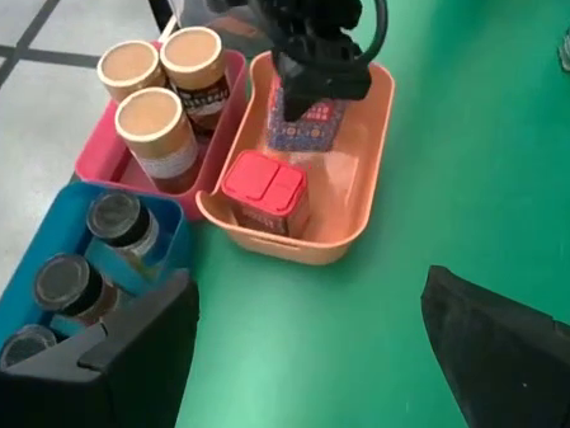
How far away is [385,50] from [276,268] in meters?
0.320

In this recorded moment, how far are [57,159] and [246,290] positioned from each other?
1.455 metres

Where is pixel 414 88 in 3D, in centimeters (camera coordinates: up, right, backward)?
(14.9, 15.3, -49.2)

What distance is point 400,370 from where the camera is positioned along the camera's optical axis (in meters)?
0.346

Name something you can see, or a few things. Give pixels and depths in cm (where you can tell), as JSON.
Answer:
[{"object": "box already standing there", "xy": [262, 193], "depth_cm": 34.0}, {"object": "orange tray", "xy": [361, 177]}]

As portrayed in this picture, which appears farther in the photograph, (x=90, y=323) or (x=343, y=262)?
(x=343, y=262)

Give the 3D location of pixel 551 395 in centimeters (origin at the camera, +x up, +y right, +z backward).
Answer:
(-2.8, 4.1, -6.4)

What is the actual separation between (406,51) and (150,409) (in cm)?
53.9

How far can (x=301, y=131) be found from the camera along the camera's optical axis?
387 mm

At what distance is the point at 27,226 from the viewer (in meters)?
1.413

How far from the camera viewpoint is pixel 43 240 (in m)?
0.371

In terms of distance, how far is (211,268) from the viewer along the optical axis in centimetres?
40.1

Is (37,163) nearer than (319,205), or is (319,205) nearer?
(319,205)

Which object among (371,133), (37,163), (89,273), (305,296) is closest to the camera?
(89,273)

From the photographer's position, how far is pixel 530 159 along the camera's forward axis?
0.436 metres

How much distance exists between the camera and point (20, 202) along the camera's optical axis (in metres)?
1.466

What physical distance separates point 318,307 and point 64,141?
1550mm

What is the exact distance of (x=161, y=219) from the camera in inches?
15.28
